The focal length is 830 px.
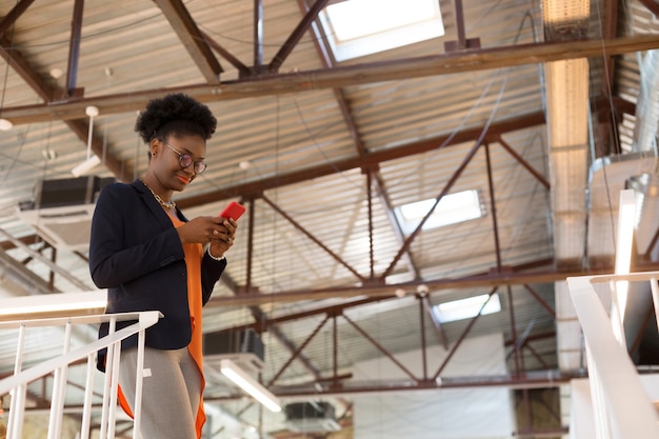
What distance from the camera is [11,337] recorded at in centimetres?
1024

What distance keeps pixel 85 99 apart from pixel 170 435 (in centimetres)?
477

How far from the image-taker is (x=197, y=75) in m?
7.55

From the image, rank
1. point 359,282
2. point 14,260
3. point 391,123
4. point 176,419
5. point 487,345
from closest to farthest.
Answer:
point 176,419, point 14,260, point 391,123, point 359,282, point 487,345

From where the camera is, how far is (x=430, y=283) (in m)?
9.04

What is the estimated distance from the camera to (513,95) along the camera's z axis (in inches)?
370

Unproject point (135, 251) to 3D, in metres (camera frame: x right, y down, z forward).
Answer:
(-0.46, 0.07, 1.98)

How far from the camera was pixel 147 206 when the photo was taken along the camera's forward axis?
2.12 meters

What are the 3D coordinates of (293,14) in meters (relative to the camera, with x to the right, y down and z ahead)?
(-0.31, -1.76, 7.17)

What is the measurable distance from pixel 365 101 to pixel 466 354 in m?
8.00

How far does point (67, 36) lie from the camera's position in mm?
6812

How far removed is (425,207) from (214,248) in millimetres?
8926

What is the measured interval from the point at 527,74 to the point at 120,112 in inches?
185

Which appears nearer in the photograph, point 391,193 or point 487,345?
point 391,193

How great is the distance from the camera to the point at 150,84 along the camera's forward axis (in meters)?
7.50

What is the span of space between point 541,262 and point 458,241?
7.43 feet

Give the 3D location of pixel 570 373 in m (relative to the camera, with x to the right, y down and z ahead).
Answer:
(3.55, 2.27, 12.31)

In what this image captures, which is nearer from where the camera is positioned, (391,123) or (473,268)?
(391,123)

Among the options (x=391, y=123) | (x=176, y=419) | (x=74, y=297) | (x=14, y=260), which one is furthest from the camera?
(x=391, y=123)

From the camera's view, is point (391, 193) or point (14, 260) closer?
point (14, 260)

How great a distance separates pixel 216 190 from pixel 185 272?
24.9 ft

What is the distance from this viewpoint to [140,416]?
1.91m

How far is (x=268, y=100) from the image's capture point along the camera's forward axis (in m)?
8.24
